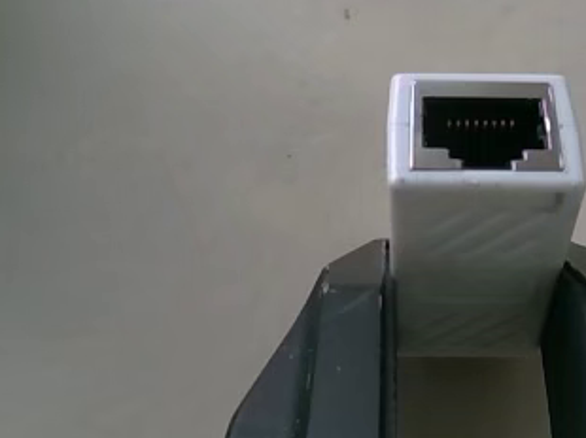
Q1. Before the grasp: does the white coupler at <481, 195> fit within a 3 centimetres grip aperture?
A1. yep

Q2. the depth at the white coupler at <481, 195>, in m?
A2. 0.077 metres

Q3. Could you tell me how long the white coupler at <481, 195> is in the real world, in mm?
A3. 35 millimetres

